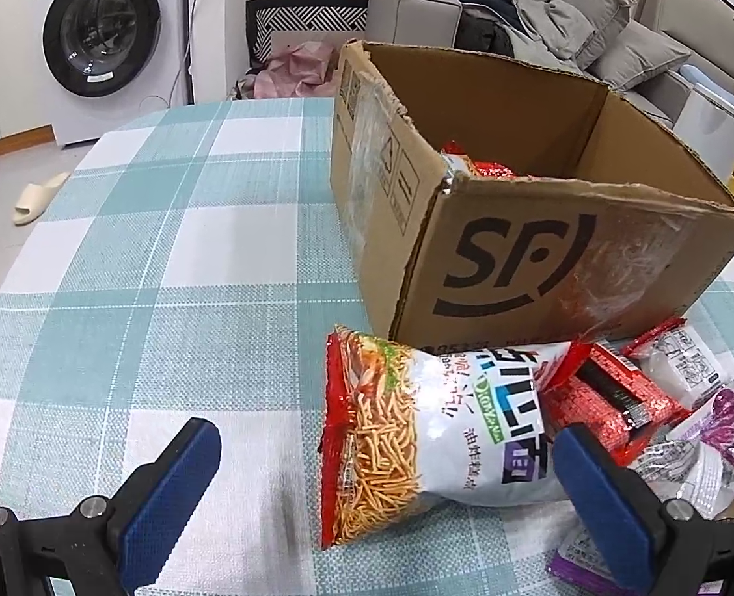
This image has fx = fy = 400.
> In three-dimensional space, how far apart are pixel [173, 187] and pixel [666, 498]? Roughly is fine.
33 centimetres.
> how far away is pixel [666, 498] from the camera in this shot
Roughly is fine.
10 centimetres.
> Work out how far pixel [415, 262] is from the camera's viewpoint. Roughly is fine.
12 centimetres.
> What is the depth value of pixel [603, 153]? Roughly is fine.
25 centimetres.
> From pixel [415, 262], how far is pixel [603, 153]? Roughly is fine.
22 centimetres.
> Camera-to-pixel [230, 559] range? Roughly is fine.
12 centimetres.
